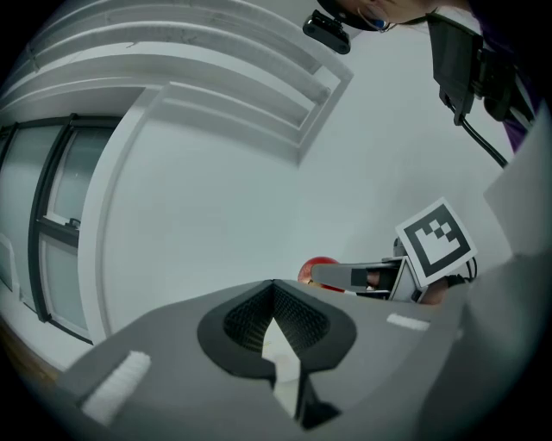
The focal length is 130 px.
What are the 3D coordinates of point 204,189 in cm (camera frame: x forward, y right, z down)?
(54.6, -32.4, -13.9)

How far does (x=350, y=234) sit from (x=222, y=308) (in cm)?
51.2

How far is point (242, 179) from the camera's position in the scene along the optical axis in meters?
0.641

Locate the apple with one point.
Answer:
(308, 270)

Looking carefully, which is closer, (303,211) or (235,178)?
(235,178)

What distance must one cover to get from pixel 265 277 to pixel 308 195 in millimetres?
504

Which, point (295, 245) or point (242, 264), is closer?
point (242, 264)

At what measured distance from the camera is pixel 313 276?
16.9 centimetres

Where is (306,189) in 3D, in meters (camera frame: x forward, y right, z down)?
(0.730, 0.179, -0.170)

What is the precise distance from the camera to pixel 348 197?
498mm

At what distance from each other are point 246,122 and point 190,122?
0.325 meters

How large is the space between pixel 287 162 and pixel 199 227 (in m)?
0.639

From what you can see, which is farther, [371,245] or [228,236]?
[228,236]

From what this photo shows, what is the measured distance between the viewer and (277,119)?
800 millimetres

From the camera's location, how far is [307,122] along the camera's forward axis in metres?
0.817

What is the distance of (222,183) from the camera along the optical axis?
59.0 centimetres

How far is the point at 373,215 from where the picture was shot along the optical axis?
39.9 cm

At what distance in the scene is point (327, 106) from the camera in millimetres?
654
